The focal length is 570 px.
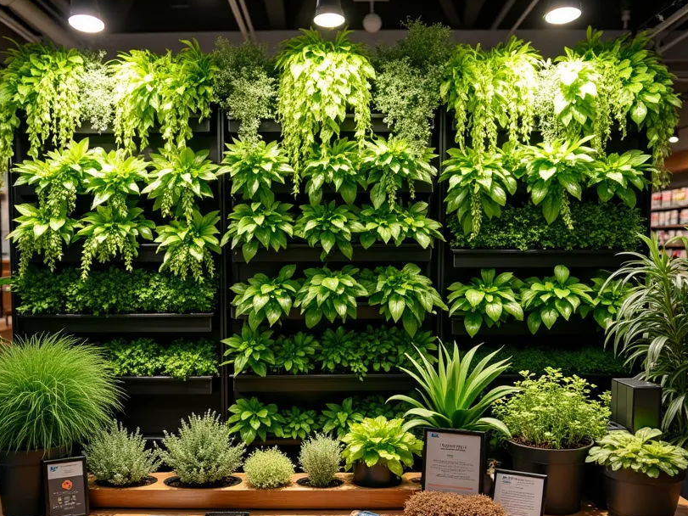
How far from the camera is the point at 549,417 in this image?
2362 millimetres

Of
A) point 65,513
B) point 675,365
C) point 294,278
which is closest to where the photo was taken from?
point 65,513

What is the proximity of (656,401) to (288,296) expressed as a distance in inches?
73.6

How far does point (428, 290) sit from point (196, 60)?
1891mm

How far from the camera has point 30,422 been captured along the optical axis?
2.24 m

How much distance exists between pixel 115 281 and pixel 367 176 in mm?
1612

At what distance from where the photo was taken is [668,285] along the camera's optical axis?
9.75ft

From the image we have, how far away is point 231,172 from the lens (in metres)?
3.26

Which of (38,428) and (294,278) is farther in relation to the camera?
(294,278)

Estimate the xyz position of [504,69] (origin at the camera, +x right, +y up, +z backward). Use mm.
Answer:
(899, 1061, -3334)

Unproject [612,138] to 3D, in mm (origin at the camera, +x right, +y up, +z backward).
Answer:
(1681, 743, -3726)

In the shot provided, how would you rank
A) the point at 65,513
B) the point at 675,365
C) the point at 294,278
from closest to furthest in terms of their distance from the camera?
1. the point at 65,513
2. the point at 675,365
3. the point at 294,278

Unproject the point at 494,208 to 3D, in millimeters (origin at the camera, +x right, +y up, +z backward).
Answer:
(859, 283, -3361)

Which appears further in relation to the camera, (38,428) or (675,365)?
(675,365)

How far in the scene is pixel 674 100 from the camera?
343 cm

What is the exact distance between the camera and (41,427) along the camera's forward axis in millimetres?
2241

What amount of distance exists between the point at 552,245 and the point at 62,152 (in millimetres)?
2931

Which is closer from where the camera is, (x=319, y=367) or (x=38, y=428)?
(x=38, y=428)

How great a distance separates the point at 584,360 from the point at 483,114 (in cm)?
160

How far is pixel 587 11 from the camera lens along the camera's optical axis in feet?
24.9

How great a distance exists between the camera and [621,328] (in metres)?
3.37

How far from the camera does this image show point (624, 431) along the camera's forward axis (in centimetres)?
237

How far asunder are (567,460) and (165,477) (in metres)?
1.73
